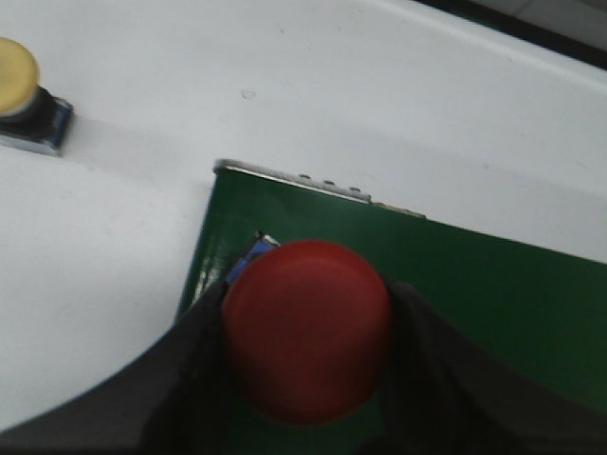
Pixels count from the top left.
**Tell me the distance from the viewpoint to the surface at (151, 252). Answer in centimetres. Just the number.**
27.7

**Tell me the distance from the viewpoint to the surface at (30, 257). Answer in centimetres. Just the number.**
26.3

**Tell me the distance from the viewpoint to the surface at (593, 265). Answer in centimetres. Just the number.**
26.6

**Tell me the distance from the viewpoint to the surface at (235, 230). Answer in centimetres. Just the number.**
22.2

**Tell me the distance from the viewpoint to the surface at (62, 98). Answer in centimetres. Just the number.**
28.1

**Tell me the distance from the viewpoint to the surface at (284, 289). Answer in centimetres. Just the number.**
10.4

